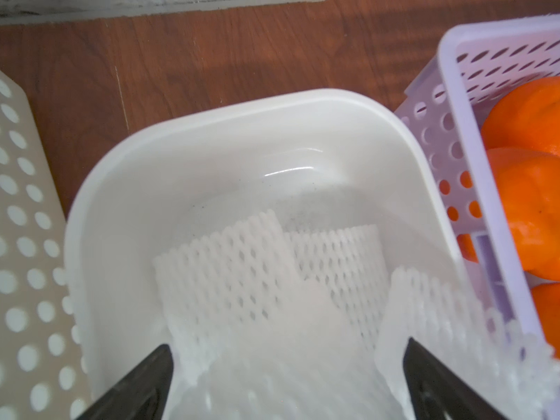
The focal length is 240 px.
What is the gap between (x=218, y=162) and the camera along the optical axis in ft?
0.45

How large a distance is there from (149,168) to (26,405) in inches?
3.75

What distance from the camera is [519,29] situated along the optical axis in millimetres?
123

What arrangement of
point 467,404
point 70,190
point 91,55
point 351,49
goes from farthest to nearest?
1. point 351,49
2. point 91,55
3. point 70,190
4. point 467,404

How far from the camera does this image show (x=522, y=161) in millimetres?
133

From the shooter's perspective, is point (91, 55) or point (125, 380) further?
point (91, 55)

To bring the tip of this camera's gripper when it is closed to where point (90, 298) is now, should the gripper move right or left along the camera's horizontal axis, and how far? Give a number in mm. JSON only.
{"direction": "left", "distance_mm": 77}

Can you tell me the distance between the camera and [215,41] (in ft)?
0.65

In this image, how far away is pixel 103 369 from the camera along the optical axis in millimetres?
89

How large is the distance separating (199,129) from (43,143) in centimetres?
13.1

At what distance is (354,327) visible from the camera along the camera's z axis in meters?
0.14

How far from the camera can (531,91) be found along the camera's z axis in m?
0.16

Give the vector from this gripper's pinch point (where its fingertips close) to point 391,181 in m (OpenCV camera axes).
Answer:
(0.061, -0.068, 0.041)

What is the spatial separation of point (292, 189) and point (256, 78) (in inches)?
3.80

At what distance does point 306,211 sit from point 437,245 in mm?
78

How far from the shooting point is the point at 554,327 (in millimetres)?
146

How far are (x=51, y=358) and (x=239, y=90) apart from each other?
18.5 centimetres

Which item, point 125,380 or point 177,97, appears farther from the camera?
point 177,97

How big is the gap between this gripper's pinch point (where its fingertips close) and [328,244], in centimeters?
6.7

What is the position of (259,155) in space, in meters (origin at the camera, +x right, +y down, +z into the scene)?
(-0.012, -0.031, 0.149)

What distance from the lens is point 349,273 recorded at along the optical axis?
0.471 ft

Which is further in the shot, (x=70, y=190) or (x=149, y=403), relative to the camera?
(x=70, y=190)

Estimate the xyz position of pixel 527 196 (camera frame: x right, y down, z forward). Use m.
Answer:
(0.139, -0.007, 0.126)

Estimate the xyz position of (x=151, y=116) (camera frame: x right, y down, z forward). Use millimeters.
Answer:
(-94, -64, 180)

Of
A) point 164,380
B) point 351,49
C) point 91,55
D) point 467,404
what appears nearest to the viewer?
point 467,404

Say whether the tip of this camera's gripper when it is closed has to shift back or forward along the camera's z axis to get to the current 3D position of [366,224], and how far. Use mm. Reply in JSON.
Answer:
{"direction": "forward", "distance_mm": 65}

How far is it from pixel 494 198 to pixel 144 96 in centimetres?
22.5
